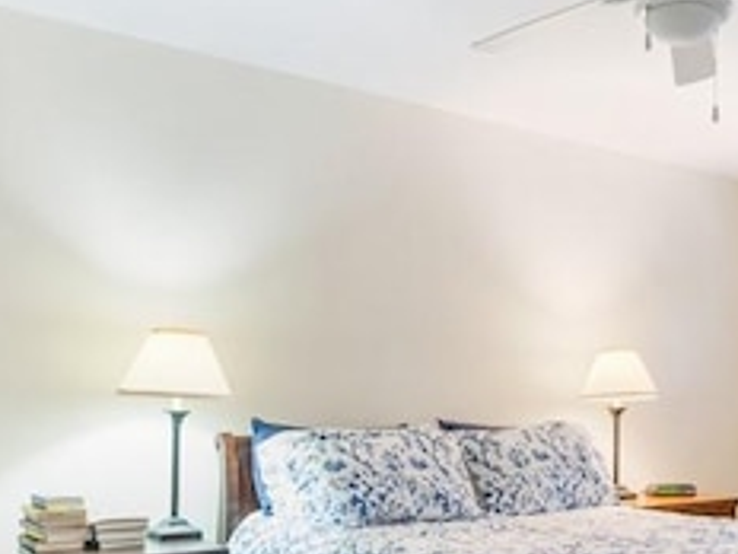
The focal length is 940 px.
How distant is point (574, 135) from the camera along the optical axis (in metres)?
4.66

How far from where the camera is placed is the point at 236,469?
3567 millimetres

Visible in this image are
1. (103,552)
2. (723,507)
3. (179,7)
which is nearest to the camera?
(103,552)

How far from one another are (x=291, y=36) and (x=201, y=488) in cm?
171

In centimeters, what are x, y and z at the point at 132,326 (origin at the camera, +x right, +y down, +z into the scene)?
(-85, 20, 360)

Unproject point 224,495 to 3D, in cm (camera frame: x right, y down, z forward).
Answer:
(-54, 84, 359)

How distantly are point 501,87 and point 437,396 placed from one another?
4.43 feet

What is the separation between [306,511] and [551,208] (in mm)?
2179

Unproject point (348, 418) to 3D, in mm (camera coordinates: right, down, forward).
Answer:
(-75, 605, 3939)

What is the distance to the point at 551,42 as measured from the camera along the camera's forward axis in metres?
3.52

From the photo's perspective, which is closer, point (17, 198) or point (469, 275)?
point (17, 198)

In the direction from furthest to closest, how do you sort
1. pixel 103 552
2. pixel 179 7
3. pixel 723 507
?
pixel 723 507 > pixel 179 7 > pixel 103 552

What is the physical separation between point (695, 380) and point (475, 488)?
2150 mm

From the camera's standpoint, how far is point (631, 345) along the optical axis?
190 inches

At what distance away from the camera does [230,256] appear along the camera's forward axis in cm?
380

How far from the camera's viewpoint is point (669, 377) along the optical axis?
4936 mm

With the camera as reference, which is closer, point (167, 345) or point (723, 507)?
point (167, 345)

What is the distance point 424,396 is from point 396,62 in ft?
4.58

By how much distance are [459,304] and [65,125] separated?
1754 millimetres

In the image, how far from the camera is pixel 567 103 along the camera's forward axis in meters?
4.19

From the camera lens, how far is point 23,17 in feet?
11.7

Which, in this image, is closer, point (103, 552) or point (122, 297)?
point (103, 552)

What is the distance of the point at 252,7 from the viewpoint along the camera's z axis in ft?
11.2
